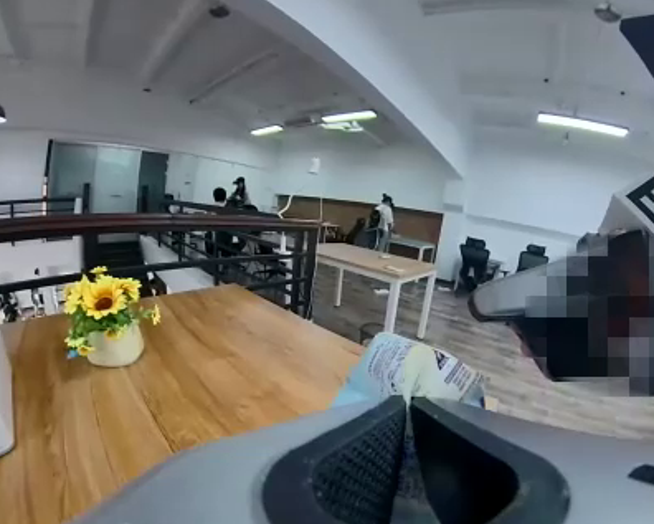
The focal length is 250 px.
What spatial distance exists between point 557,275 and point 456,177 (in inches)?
190.74

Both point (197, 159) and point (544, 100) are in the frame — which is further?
point (197, 159)

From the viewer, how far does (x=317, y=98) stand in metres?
4.637

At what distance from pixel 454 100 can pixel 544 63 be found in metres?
1.361

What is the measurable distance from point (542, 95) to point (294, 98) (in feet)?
14.848

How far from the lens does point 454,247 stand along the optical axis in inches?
168.68

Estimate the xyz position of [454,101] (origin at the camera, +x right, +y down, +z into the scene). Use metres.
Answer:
(1.735, -2.446, 3.012)

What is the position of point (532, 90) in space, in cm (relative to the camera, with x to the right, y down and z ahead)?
(273.1, -261.1, 237.9)

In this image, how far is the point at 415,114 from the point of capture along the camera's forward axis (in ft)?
7.662

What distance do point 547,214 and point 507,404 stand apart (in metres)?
3.561

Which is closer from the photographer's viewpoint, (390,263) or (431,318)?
(390,263)

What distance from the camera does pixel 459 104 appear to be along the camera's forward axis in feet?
10.374

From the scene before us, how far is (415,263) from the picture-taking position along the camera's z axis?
2.026 m

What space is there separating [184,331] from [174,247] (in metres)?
4.506

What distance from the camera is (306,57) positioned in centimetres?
338.7

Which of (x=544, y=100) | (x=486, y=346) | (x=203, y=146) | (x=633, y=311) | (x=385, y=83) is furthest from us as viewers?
(x=203, y=146)

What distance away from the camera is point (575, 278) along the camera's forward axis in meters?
0.106

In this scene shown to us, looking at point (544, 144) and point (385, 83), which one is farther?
point (544, 144)

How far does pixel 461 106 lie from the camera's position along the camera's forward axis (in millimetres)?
3233

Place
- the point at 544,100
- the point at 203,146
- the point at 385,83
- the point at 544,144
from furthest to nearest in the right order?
the point at 203,146, the point at 544,144, the point at 544,100, the point at 385,83

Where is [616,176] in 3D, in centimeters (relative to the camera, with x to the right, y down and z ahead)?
(449.4, -155.9, 216.6)

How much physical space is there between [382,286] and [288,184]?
175.71 inches

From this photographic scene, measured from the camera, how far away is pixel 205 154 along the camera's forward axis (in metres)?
5.972
